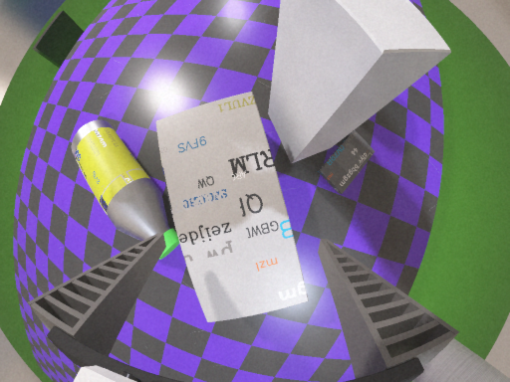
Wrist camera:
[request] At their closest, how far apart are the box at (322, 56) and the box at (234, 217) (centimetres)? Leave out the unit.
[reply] 1.8
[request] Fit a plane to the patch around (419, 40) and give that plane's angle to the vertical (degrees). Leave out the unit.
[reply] 90
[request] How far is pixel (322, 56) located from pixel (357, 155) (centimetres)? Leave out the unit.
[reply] 15.6
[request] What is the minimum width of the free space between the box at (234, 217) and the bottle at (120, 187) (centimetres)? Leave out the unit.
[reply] 1.3
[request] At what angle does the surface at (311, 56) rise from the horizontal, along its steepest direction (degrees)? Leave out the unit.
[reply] 90
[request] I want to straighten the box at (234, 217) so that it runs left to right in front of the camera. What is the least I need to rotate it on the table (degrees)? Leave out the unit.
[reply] 75
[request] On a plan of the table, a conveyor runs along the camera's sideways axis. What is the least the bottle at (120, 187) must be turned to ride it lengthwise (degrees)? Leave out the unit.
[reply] 45
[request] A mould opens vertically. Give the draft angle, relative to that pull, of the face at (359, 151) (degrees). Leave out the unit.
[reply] 90
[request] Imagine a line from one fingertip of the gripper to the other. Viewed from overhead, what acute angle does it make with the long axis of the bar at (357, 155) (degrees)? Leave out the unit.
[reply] 47
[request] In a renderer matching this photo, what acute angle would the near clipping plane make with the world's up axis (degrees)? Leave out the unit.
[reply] 87
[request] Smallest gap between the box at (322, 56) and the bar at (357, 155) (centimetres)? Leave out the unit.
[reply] 0.6
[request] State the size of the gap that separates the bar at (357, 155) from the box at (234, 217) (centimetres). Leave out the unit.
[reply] 5.1
